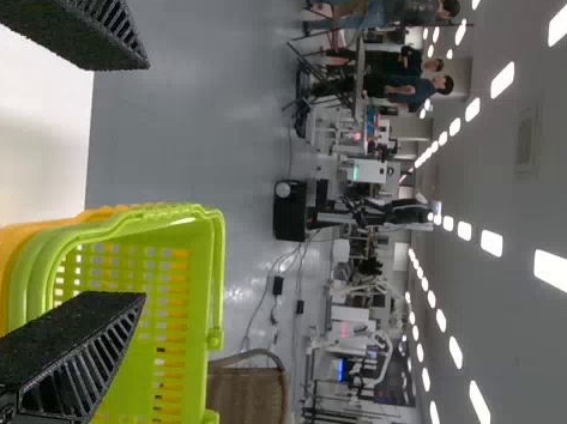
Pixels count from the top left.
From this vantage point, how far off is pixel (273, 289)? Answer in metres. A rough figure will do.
4.91 metres

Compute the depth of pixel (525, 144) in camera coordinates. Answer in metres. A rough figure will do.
5.11 metres

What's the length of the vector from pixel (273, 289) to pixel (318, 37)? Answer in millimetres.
3247 millimetres

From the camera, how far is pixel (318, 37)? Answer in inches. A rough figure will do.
233 inches

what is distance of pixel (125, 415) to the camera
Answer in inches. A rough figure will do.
19 inches

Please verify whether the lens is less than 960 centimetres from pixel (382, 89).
yes

